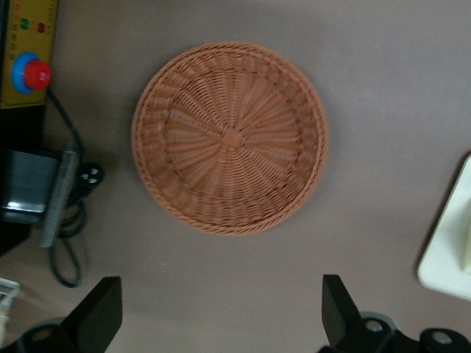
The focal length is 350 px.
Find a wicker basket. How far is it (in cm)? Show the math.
Pixel: (230, 130)
Endpoints: (132, 138), (328, 138)
Size in the image = 328 - 132 = 196 px
Actual size ≈ 28.9 cm
Distance = focal length * actual size / size in the image = 350 * 28.9 / 196 = 51.6 cm
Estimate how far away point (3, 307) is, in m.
0.564
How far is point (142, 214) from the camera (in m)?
0.587
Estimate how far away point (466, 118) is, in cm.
58.1
